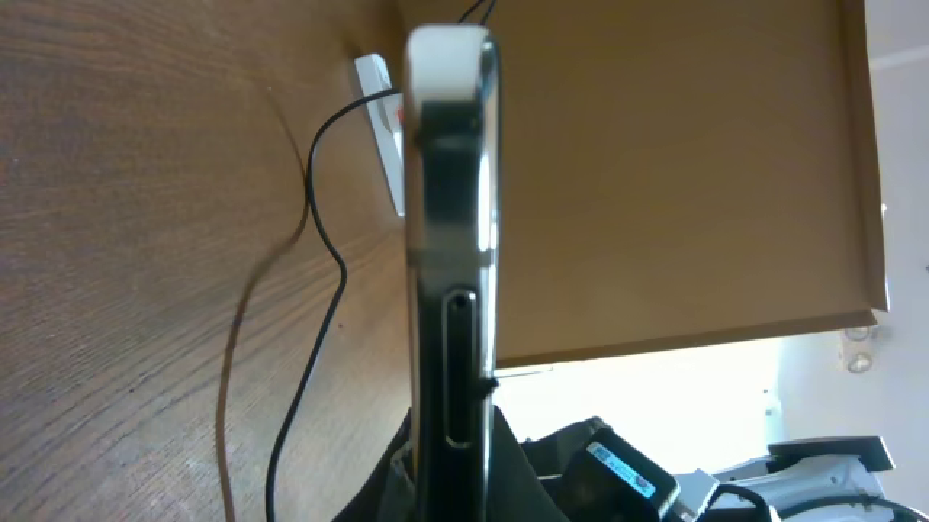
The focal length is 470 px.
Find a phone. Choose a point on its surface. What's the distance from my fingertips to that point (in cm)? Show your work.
Where the fingertips would meet: at (460, 429), depth ≈ 9.5 cm
Phone: at (459, 81), depth ≈ 5.3 cm
Forward = object depth − fingertip depth = 5.3 − 9.5 = -4.2 cm
Right of the fingertips ≈ 0.0 cm
Down from the fingertips ≈ -5.4 cm
Total distance = √(forward² + right² + down²) = √((-4.2)² + 0.0² + (-5.4)²) = 6.8 cm
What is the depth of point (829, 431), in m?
2.623
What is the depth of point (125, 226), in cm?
21.5
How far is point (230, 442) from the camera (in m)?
0.248
